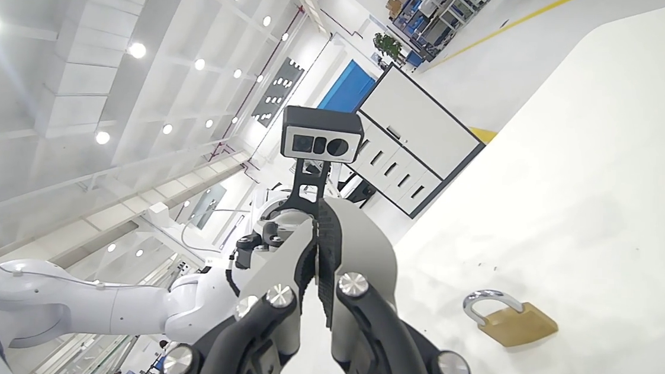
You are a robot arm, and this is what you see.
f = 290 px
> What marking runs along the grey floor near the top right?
A yellow line.
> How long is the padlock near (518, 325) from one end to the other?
2.4 inches.
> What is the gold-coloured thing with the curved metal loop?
It is a padlock.
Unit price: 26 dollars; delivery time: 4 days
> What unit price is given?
The unit price is 26 dollars.
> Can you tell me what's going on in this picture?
A robot gripper is held near a white surface with a brass-coloured padlock on it, in a bright, high-ceilinged room with a white robot arm and a cabinet in the background.
